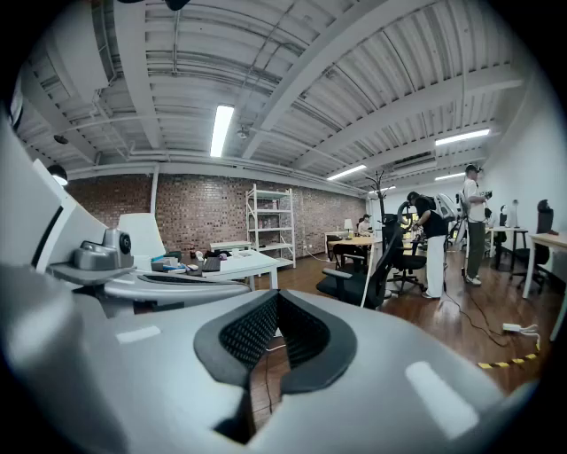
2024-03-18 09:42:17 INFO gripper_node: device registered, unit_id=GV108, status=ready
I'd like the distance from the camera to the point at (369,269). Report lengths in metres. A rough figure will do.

0.9 metres from the camera.

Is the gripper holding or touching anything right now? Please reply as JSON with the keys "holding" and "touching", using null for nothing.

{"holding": null, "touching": null}

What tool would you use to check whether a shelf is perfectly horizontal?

A spirit level

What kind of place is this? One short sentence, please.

It is an indoor office or workshop space with a wooden-looking floor.

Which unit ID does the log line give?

GV108

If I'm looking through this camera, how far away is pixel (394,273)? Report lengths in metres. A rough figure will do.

I'd estimate 1.9 metres.

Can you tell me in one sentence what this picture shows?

A wide-angle view over a grey gripper with dark textured fingers looks out on a workspace with desks, office chairs, a white shelving unit, a brick wall and a few people.

